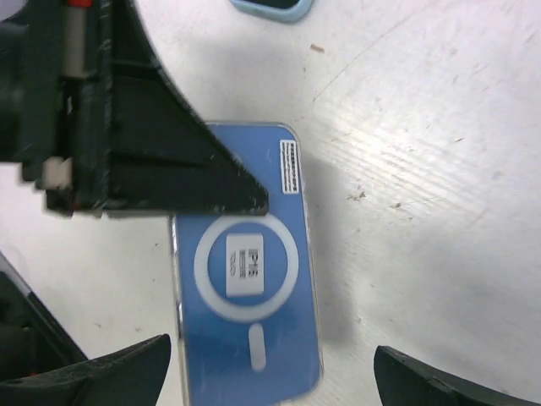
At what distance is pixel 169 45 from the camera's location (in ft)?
0.87

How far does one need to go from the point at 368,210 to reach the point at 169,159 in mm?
132

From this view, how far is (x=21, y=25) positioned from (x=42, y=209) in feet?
1.03

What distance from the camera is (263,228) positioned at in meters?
0.17

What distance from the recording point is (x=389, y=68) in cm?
19.9

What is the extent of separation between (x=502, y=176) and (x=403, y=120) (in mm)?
61

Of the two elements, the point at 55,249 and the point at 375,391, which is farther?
the point at 55,249

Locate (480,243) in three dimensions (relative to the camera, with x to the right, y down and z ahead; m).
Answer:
(0.120, 0.023, 0.187)

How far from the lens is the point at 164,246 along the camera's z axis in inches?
11.44

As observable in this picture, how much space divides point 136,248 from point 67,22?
8.93 inches

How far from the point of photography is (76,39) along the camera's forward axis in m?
0.11

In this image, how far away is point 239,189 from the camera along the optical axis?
15.4 cm

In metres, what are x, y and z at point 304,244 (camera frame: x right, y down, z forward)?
(0.019, 0.022, 0.174)

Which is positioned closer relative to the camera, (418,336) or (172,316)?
(418,336)

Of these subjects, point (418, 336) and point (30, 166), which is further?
point (418, 336)

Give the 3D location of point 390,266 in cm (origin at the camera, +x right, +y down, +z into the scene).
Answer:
(7.7, 4.1, 21.0)

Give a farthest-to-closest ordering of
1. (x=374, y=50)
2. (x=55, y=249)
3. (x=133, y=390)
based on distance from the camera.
(x=55, y=249) > (x=374, y=50) > (x=133, y=390)

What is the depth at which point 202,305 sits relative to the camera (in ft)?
0.50

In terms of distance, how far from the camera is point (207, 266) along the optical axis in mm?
155

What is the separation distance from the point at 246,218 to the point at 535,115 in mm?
159

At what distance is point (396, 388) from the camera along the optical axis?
4.05 inches

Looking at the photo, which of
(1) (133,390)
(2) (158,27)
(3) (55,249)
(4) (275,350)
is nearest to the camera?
(1) (133,390)

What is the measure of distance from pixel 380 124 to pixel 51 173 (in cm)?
17.4
